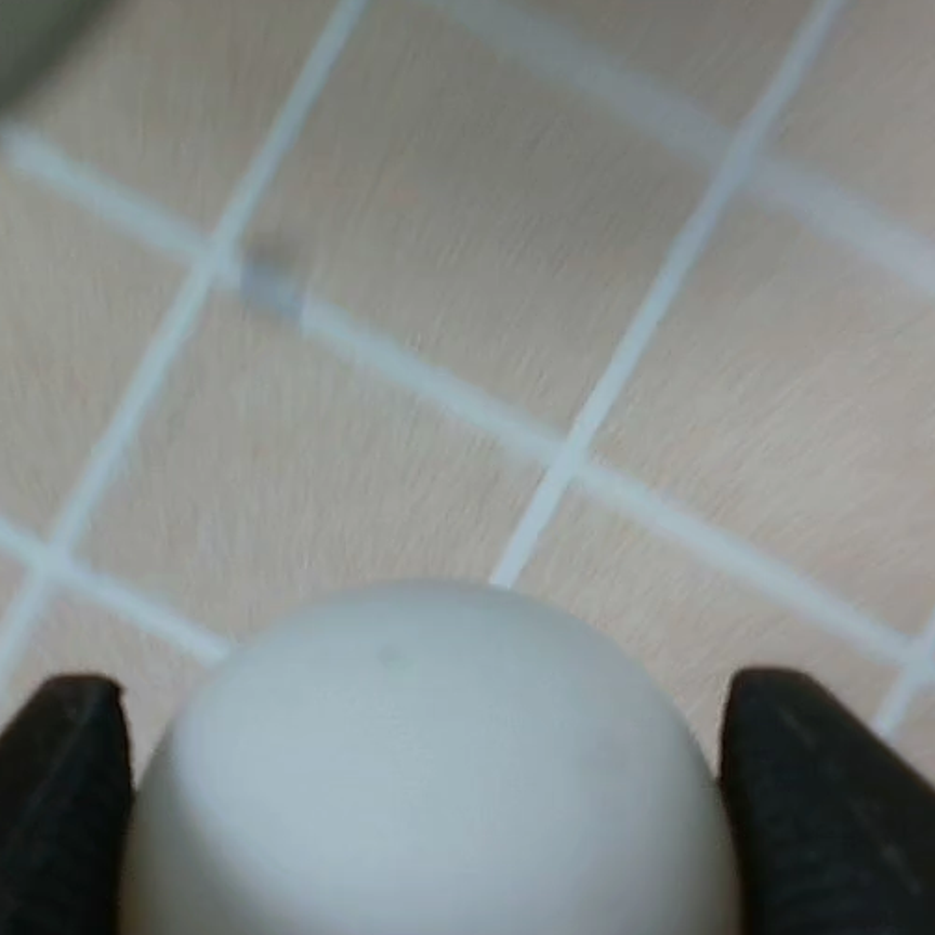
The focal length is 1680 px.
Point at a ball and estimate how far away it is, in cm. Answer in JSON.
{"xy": [432, 811], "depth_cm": 10.0}
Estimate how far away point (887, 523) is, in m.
0.190
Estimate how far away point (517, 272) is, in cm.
18.6
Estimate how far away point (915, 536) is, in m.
0.190
